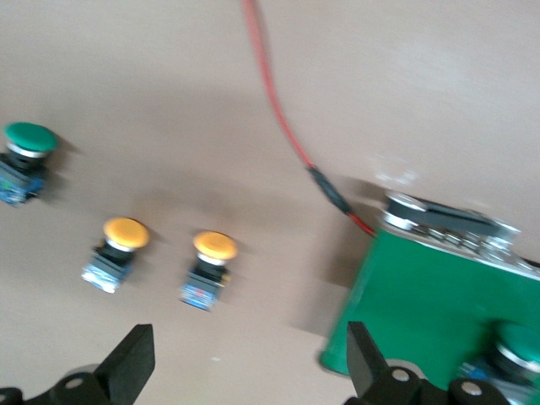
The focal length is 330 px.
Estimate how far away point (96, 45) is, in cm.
28.7
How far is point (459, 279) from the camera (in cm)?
26.3
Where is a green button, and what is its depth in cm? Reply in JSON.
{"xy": [30, 137], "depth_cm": 29.9}
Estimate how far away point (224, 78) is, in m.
0.289
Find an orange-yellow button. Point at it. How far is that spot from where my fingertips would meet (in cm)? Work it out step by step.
Where the fingertips would meet: pixel (252, 329), depth ~ 16.4 cm
Orange-yellow button: pixel (214, 245), depth ~ 32.2 cm
Forward = object depth - fingertip depth = 32.2 - 16.4 = 15.8 cm
Right of the fingertips ~ -4.7 cm
Down from the fingertips ~ -2.4 cm
Straight-line distance = sqrt(forward**2 + right**2 + down**2) = sqrt(15.8**2 + (-4.7)**2 + (-2.4)**2) = 16.7 cm
